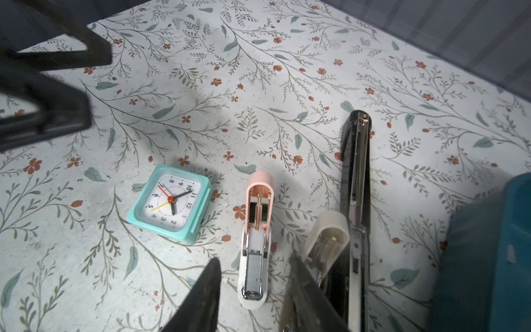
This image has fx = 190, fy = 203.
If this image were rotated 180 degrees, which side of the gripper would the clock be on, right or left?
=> Right
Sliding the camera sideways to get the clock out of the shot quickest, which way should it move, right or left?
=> Right
